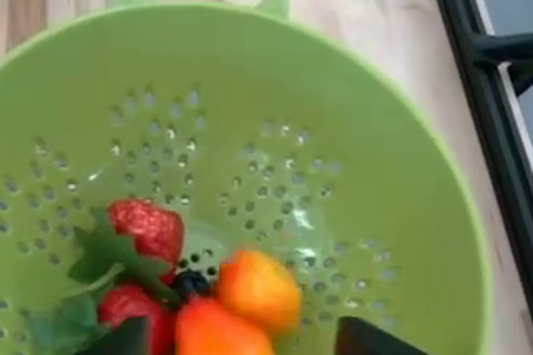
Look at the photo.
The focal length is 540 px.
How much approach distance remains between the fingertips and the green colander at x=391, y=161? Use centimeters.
7.8 cm.

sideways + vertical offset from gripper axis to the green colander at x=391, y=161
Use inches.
Right: 2.1 in, up: 0.8 in.

